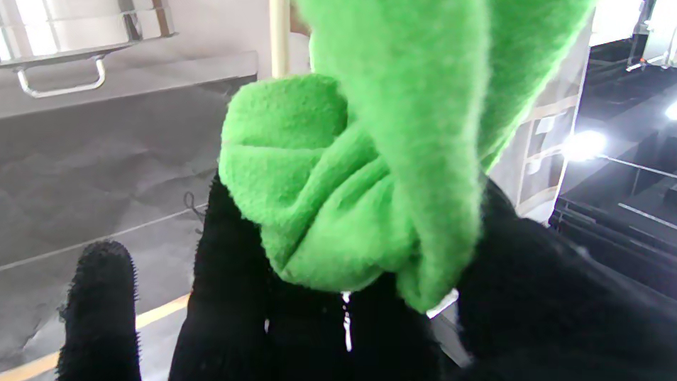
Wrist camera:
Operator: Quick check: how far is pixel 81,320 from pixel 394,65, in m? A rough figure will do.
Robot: 0.10 meters
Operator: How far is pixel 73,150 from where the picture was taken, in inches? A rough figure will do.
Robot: 17 inches
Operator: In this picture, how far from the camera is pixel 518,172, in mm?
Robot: 1234 millimeters
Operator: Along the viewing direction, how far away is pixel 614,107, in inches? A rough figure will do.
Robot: 183 inches
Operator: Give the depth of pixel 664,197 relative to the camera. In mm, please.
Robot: 3858 millimeters
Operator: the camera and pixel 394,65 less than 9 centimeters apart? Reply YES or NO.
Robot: YES
